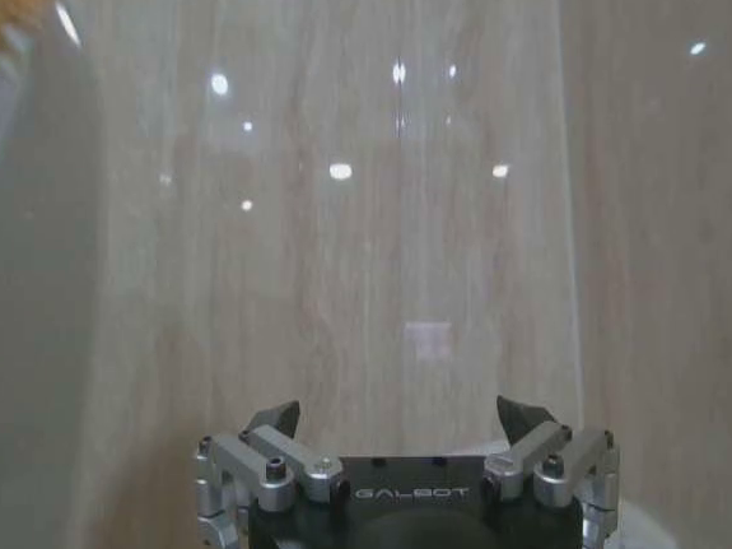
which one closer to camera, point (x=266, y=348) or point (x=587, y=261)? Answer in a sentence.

Point (x=587, y=261) sits closer.

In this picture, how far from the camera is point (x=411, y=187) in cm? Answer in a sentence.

I'd say 43.9 cm.

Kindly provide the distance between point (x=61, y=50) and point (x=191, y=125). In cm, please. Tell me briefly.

About 20.5 cm, straight-line.

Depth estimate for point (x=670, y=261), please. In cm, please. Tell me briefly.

Around 22.9 cm.

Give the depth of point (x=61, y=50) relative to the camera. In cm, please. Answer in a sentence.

Its depth is about 53.8 cm.

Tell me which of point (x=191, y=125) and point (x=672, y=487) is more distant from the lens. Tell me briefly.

Point (x=191, y=125).

